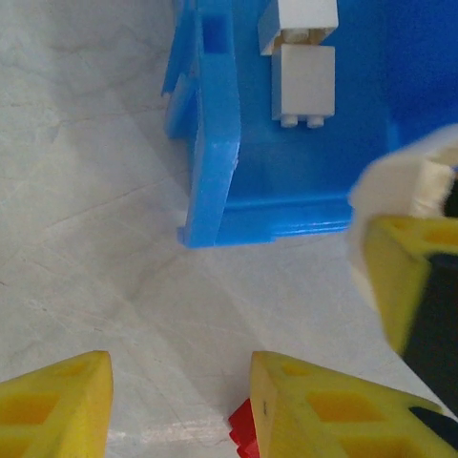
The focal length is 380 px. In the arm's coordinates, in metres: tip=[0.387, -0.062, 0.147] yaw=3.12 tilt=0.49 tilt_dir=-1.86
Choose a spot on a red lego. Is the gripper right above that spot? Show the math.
Red lego: pixel (240, 428)
Going straight down, the gripper lands at: (148, 295)
Error right in the picture ≈ 0.051 m
Error up in the picture ≈ -0.076 m
Picture right, in the arm's axes = (cos(yaw), sin(yaw)) = (cos(3.12), sin(3.12)) = (-1.000, 0.022)
Picture up, in the arm's axes = (-sin(yaw), cos(yaw)) = (-0.022, -1.000)
Move = error right × picture right + error up × picture up = 0.051 × (-1.000, 0.022) + (-0.076) × (-0.022, -1.000) = (-0.049, 0.077) m
Target = tip + move = (0.387, -0.062) + (-0.049, 0.077) = (0.338, 0.015) m
Distance to move = √((-0.049)² + 0.077²) = 0.091 m
Lined up (within 0.02 m)? 0.091 ≥ 0.02, so no
